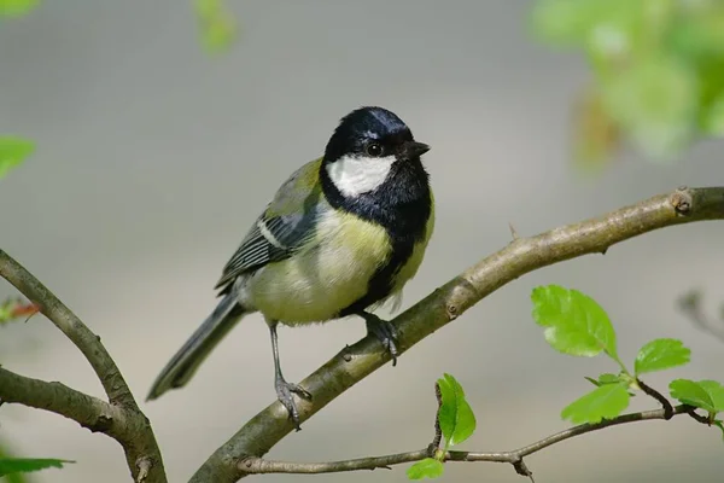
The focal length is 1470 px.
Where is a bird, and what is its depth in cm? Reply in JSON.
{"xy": [325, 246], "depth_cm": 55.1}
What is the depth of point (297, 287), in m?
0.561
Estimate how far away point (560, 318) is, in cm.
36.7
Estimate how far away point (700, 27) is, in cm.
26.3
